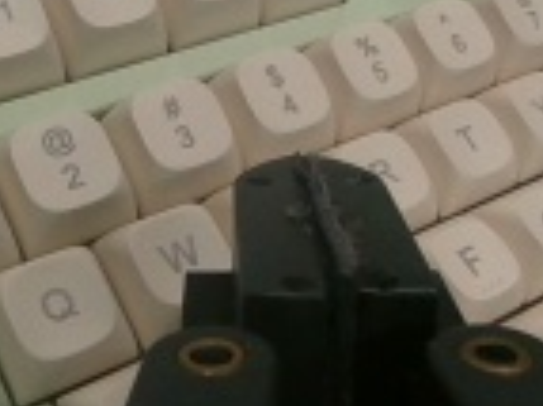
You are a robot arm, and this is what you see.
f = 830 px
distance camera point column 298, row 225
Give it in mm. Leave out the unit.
89
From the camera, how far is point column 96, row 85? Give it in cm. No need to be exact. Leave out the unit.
13
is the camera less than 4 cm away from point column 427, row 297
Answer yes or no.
No
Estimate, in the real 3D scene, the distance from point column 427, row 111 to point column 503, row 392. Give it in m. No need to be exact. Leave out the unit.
0.09
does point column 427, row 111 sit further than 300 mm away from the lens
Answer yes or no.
No
